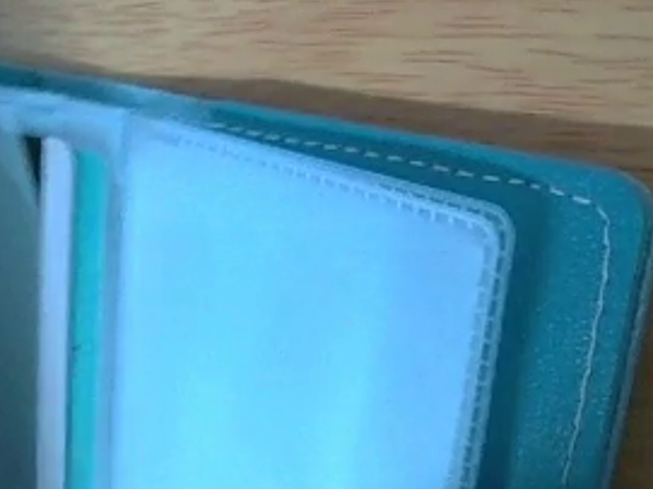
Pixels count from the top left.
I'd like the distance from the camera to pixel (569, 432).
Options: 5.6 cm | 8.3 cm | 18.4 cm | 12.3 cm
8.3 cm
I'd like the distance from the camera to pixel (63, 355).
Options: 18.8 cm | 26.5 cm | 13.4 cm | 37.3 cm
13.4 cm
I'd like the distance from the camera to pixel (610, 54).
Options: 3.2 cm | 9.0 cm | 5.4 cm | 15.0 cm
9.0 cm
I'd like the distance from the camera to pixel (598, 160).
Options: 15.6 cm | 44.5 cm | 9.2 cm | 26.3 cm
9.2 cm
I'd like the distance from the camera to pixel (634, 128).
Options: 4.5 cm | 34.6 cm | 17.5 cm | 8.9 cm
8.9 cm
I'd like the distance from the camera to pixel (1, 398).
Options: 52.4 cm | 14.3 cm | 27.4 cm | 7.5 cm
14.3 cm
